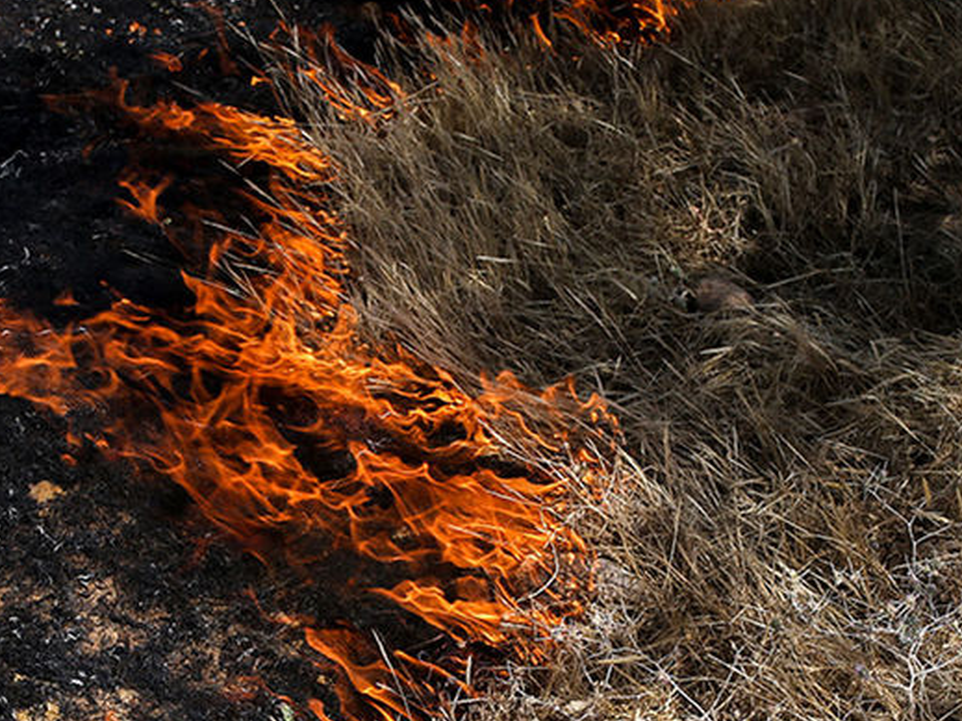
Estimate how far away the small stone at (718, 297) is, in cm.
387.9
